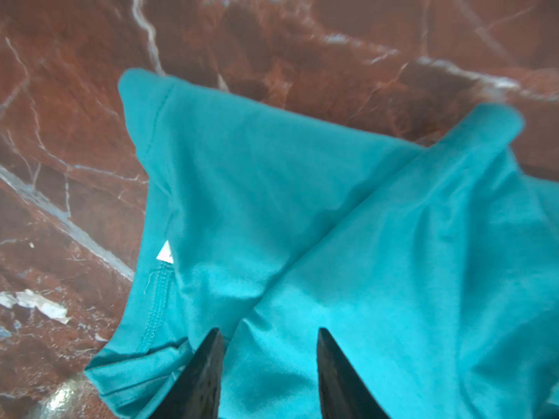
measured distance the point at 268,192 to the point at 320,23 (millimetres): 69
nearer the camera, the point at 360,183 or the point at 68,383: point at 360,183
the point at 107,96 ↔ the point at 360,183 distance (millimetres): 120
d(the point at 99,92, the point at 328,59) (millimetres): 104
